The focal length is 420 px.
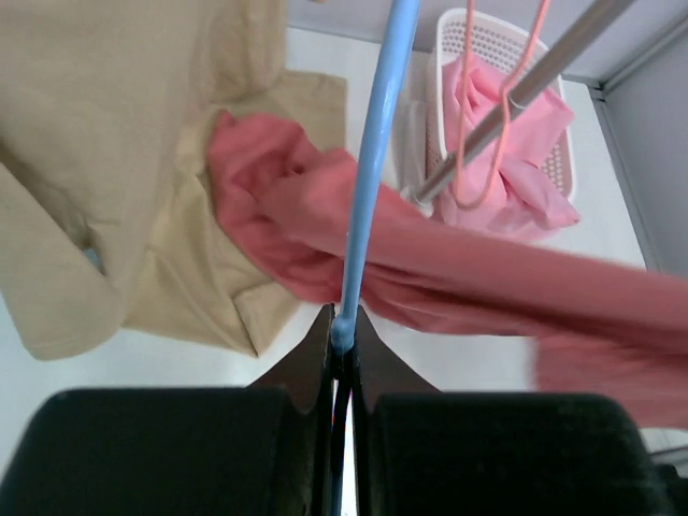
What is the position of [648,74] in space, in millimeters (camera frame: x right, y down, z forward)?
(614, -381, 848)

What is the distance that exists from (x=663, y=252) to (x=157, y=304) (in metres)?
0.90

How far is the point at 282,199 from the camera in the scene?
19.25 inches

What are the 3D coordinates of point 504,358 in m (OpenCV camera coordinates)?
(0.227, 0.141, 0.605)

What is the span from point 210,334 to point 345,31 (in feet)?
1.80

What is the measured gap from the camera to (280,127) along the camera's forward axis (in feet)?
1.87

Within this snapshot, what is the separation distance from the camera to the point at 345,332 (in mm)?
111

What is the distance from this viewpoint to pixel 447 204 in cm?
58.5

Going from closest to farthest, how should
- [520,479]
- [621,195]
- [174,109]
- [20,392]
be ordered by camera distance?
[520,479]
[174,109]
[20,392]
[621,195]

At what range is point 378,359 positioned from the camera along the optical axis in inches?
3.66

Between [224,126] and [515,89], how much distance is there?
1.176 feet

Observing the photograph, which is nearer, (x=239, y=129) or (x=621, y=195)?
(x=239, y=129)

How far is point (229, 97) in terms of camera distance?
22.54 inches

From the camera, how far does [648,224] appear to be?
82.5 centimetres

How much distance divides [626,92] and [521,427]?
3.620 ft

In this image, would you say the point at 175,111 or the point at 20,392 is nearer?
the point at 175,111

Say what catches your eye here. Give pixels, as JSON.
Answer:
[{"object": "shirt", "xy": [452, 269]}]

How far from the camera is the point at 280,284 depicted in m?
0.53
